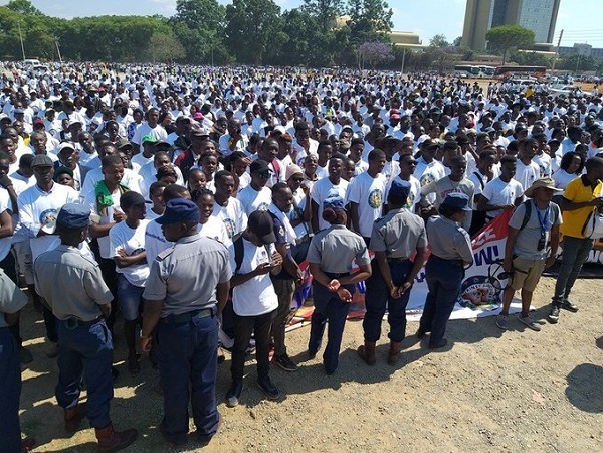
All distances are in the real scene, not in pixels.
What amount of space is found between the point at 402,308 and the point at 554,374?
5.55 feet

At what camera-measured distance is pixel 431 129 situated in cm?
918

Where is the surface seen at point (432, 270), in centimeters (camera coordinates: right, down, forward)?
(135, 45, 449)

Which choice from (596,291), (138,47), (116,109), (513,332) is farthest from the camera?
(138,47)

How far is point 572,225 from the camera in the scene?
17.2ft

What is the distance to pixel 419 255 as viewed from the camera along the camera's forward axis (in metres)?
4.20

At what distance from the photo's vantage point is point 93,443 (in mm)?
3387

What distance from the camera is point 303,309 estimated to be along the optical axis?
547 centimetres

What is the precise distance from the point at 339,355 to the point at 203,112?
1080cm

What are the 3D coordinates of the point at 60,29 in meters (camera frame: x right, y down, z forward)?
(-42.76, -34.90, 77.25)

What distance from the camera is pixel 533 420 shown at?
3.82 metres

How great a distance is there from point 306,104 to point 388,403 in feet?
48.7

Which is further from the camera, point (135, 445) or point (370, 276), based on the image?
point (370, 276)

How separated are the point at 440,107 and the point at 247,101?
25.6 ft

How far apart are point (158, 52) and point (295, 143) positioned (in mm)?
74225

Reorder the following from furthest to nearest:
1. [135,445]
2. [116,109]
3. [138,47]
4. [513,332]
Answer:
[138,47]
[116,109]
[513,332]
[135,445]

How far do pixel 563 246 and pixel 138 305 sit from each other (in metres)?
5.13

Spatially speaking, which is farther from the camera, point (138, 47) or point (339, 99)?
point (138, 47)

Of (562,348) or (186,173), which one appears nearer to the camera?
(562,348)

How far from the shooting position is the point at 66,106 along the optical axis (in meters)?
11.4

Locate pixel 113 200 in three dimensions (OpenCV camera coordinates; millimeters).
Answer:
(-1886, -256, 4352)

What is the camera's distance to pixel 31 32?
70500mm

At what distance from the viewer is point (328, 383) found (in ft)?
13.8
